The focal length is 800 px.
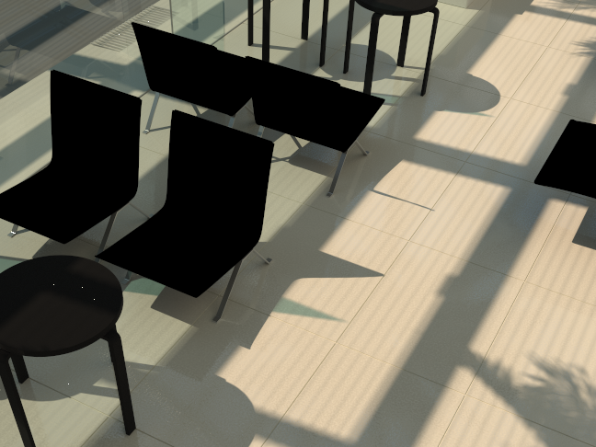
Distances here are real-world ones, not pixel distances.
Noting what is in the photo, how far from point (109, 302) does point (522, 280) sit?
2789 millimetres

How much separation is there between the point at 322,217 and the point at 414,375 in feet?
5.13

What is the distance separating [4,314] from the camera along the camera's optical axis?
3.74 m

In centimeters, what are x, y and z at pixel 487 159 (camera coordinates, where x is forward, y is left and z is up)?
(643, -147, 48)

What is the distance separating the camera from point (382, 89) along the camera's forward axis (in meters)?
7.23

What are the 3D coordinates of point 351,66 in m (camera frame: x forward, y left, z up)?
(7.54, -0.48, 1.36)

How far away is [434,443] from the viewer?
418 cm

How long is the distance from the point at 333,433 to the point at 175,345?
1113 mm

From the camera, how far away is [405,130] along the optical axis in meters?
6.72

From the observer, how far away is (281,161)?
247 inches

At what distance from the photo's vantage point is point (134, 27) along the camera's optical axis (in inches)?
237

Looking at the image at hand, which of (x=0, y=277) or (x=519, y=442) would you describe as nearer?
(x=0, y=277)

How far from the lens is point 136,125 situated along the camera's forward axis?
521cm

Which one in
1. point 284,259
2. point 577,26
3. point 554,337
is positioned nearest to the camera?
point 554,337

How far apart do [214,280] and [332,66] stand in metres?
3.41

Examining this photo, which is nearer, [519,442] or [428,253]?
[519,442]

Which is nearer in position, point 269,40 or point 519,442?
point 519,442

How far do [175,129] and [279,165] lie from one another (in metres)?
1.31

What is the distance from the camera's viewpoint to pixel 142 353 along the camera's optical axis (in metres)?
4.62

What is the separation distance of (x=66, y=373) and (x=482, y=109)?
4226 mm

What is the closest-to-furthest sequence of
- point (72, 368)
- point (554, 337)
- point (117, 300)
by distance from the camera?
point (117, 300)
point (72, 368)
point (554, 337)

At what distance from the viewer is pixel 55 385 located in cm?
439

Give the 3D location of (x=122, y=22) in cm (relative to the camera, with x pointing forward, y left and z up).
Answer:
(647, 133, 150)
